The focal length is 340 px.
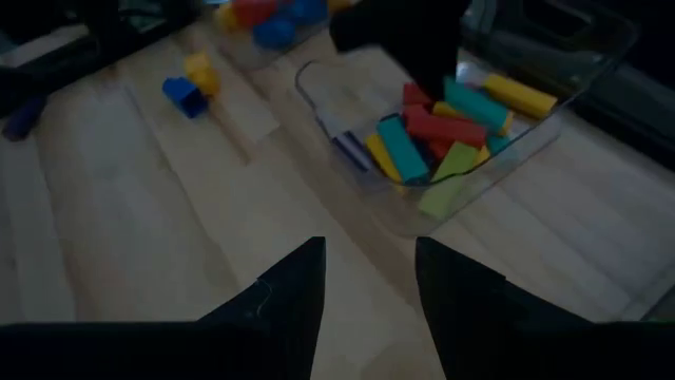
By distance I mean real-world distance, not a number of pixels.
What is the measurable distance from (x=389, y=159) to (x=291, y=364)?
289 millimetres

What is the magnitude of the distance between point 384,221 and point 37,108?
533 mm

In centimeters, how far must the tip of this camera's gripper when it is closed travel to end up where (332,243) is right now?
21.9

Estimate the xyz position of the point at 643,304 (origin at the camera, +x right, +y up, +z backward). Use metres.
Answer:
(0.233, -0.086, -0.262)

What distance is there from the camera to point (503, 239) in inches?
12.00

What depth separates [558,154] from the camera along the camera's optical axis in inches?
13.49

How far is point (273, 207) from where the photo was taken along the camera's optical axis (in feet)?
1.168

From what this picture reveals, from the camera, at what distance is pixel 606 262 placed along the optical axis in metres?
0.282

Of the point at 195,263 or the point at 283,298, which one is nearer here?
the point at 283,298

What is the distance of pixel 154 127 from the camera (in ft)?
1.465

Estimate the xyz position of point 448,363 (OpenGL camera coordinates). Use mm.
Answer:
(26, -41, -82)

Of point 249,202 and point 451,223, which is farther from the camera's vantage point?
point 249,202

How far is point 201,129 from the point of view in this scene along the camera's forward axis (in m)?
0.432

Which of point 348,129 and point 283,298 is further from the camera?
point 348,129

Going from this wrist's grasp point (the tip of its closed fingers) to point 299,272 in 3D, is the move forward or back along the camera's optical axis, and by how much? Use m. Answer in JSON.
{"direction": "back", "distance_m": 0.031}

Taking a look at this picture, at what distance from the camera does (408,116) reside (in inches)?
14.24

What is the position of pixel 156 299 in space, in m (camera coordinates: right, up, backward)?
(-0.174, -0.100, -0.319)

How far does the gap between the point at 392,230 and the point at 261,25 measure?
34.5 centimetres

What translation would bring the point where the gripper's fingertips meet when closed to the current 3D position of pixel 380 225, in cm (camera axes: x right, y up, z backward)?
(2.6, -1.3, -21.9)

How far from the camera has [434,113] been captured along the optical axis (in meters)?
0.361

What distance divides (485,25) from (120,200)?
48.6cm

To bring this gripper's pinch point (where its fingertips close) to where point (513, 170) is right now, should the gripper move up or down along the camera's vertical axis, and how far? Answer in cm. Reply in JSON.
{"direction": "up", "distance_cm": 4.1}

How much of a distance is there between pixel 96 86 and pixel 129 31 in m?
0.100

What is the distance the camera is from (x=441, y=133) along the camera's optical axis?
0.337 meters

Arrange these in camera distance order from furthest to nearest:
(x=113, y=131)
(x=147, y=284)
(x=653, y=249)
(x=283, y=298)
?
1. (x=113, y=131)
2. (x=147, y=284)
3. (x=653, y=249)
4. (x=283, y=298)

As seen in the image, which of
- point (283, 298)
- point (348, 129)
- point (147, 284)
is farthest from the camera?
point (348, 129)

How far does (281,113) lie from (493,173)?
0.839 feet
